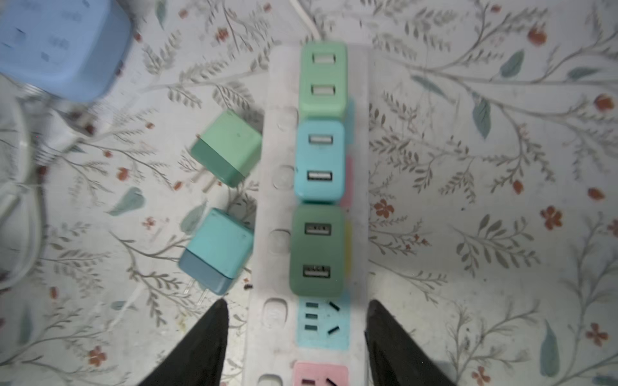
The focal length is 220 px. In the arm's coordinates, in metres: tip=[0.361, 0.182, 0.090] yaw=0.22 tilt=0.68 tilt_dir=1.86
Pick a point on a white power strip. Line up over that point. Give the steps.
White power strip: at (273, 350)
Going straight down, the gripper lands at: (301, 278)
Gap right in the image ~ -0.016 m
Gap up in the image ~ -0.035 m
Image right, in the arm's axes = (cos(yaw), sin(yaw)) = (cos(0.22), sin(0.22)) = (0.976, 0.218)
Image up, in the arm's axes = (-sin(yaw), cos(yaw)) = (-0.218, 0.976)
Move = gap right * image right + gap up * image up = -0.016 * (0.976, 0.218) + (-0.035) * (-0.218, 0.976) = (-0.008, -0.038) m
Goal = tip + move = (0.361, 0.182) + (-0.008, -0.038) = (0.353, 0.144) m
Distance to move = sqrt((-0.008)**2 + (-0.038)**2) = 0.039 m
Already lined up (within 0.02 m)? 0.039 >= 0.02, so no
